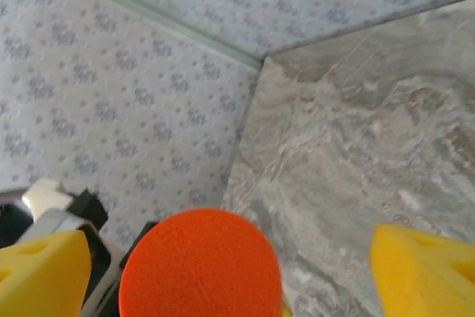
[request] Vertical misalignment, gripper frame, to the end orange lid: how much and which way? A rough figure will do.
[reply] 2 cm down
